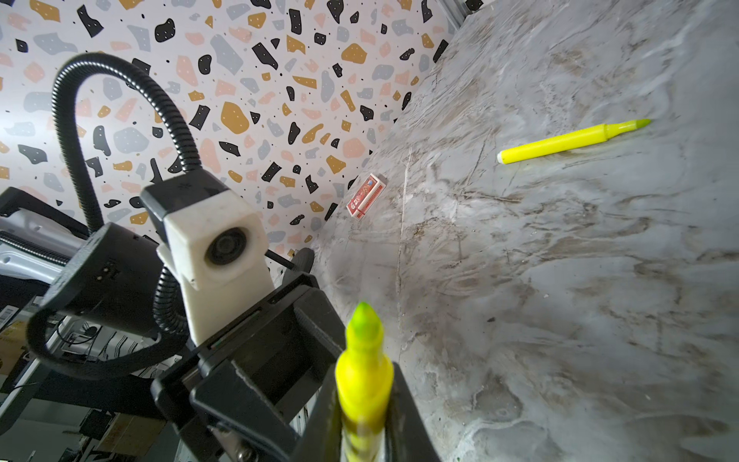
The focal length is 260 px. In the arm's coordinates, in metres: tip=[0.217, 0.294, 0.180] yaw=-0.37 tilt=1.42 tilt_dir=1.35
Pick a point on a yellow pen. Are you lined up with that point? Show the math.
Yellow pen: at (599, 133)
Going straight down, the gripper lands at: (543, 459)
Error right in the image ≈ 0.161 m
Error up in the image ≈ 0.186 m
Image right, in the arm's axes = (cos(yaw), sin(yaw)) = (cos(-0.37), sin(-0.37)) = (0.932, -0.362)
Image up, in the arm's axes = (-sin(yaw), cos(yaw)) = (0.362, 0.932)
Move = error right × image right + error up × image up = 0.161 × (0.932, -0.362) + 0.186 × (0.362, 0.932) = (0.217, 0.115) m
Goal = tip + move = (0.217, 0.294) + (0.217, 0.115) = (0.434, 0.409) m
Distance to move = √(0.217² + 0.115²) = 0.246 m
Lined up (within 0.02 m)? 0.246 ≥ 0.02, so no
